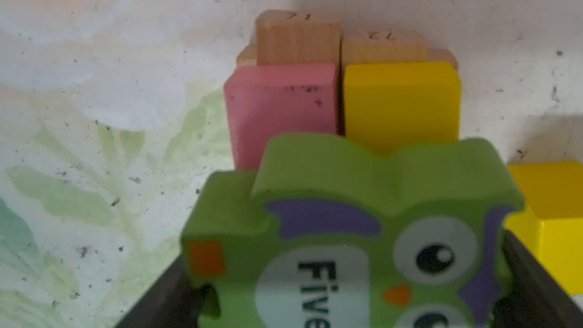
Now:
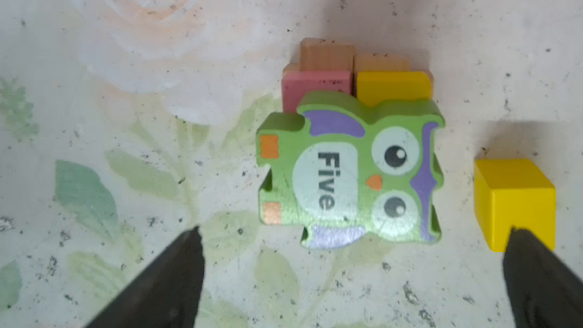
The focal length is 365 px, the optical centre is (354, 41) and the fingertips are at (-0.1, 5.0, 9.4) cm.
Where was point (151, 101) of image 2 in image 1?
[58, 102]
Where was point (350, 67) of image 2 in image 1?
[335, 58]
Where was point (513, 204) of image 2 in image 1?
[569, 237]
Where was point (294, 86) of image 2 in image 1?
[248, 99]
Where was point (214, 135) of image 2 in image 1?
[152, 144]
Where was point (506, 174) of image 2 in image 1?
[558, 195]
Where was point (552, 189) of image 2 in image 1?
out of view
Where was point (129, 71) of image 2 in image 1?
[20, 62]
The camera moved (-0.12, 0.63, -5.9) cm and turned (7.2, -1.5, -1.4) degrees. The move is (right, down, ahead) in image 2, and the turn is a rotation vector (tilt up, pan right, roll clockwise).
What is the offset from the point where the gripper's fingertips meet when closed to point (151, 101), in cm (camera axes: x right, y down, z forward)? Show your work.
Match in image 1: (58, 102)
Lens distortion: small
Corrected for the turn = (58, 102) rotated by (-7.2, 1.5, 1.4) degrees = (64, 141)
Disparity in x = 64 − 151 = -87 px
Pixels from centre = 64 − 354 = -290 px
Depth = (focal length × move right − pixels from centre × move ahead) / disparity = (365 × (-0.12) − (-290) × (-5.9)) / (-87) = (-43.8 − 1711) / (-87) = -1754.8 / (-87) = 20.2 cm
Right of the camera ≈ -11.3 cm
Down from the camera ≈ 3.0 cm
Offset = (right, down, depth) − fingertips = (-11.3, 3.0, 20.2) − (-0.1, 5.0, 9.4) = (-11.2, -2.0, 10.8) cm
Between the fingers? no
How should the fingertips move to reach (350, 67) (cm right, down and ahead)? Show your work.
Match in image 1: (335, 58)
Lens distortion: small
Corrected for the turn = (335, 58) rotated by (-7.2, 1.5, 1.4) degrees = (343, 104)
Disparity in y = 104 − 67 = 37 px
Pixels from centre = 104 − 41 = 63 px
Depth = (focal length × move down − pixels from centre × move ahead) / disparity = (365 × 0.63 − 63 × (-5.9)) / 37 = (229.95 − (-371.7)) / 37 = 601.65 / 37 = 16.3 cm
Right of the camera = (x − centre x) × depth / focal length = (350 − 354) × 16.3 / 365 = -0.2 cm
Down from the camera = (y − centre y) × depth / focal length = (67 − 41) × 16.3 / 365 = 1.2 cm
Offset = (right, down, depth) − fingertips = (-0.2, 1.2, 16.3) − (-0.1, 5.0, 9.4) = (-0.1, -3.8, 6.9) cm
Between the fingers? no
